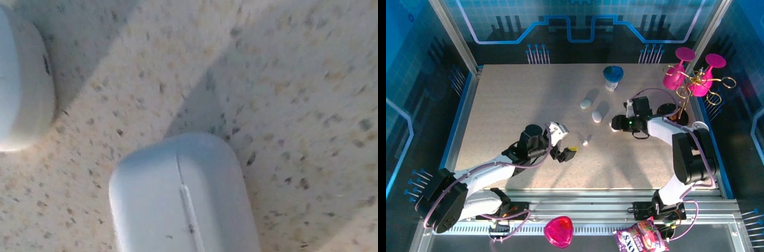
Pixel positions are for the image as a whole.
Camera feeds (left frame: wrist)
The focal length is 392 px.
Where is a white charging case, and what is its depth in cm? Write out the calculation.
Location: (187, 230)
Opposite edges: (118, 249), (253, 222)
Size in the image = √((253 - 118)² + (249 - 222)²) = 138 px
True size ≈ 4.2 cm
Distance from the camera = focal length · true size / size in the image = 392 · 4.2 / 138 = 11.9 cm
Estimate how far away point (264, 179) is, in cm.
12.5
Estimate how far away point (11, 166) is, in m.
0.167
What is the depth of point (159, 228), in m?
0.116
